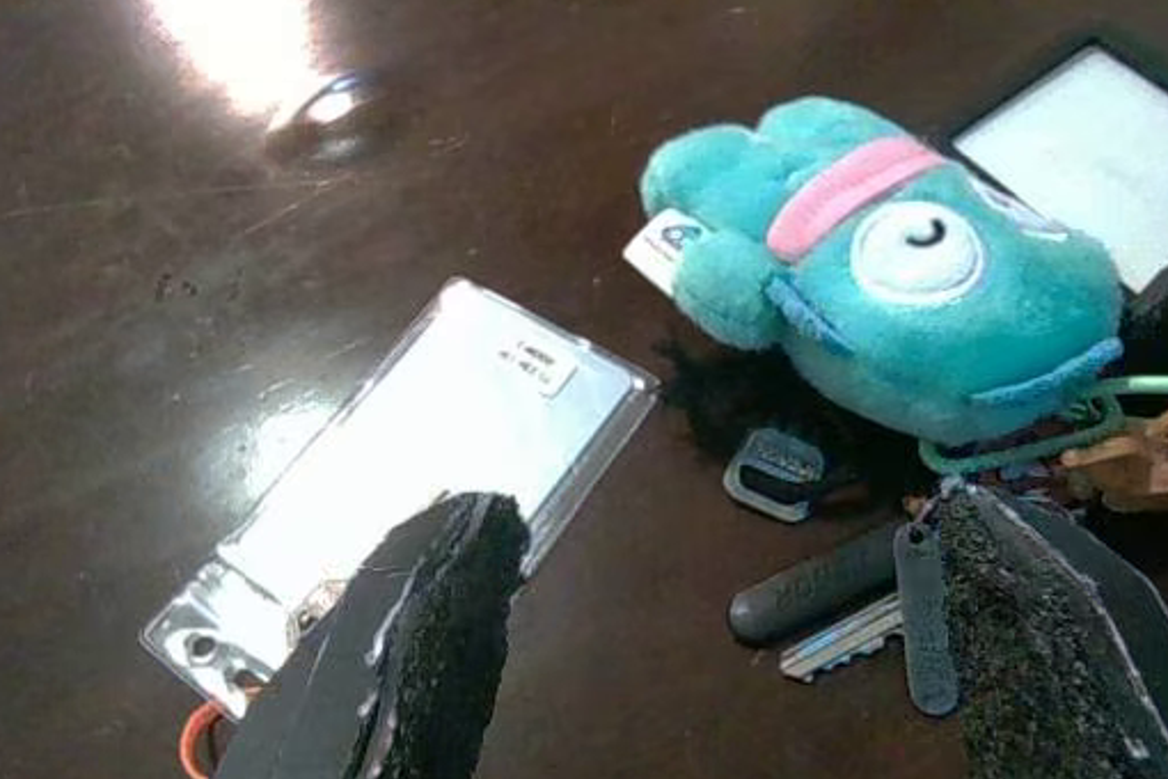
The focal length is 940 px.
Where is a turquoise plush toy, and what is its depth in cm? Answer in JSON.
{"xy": [924, 298], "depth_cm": 17.3}
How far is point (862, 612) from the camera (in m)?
0.188
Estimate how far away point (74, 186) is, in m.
0.291
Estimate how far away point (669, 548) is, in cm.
20.1
